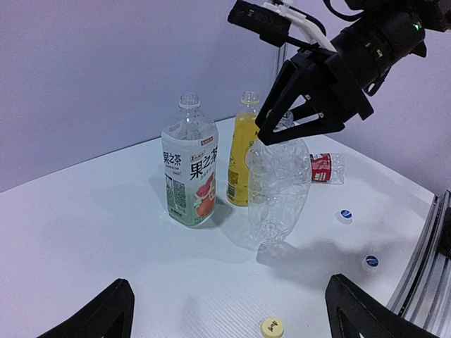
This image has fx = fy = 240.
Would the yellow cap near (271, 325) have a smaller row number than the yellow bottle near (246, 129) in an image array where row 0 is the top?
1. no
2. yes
1
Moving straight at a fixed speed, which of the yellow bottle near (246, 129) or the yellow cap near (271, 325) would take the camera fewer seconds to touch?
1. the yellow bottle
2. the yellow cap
2
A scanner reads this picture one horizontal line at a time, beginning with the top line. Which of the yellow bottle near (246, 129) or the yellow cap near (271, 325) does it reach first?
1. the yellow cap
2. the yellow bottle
2
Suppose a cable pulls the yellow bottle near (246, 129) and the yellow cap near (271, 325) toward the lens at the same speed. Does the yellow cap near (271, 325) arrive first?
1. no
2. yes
2
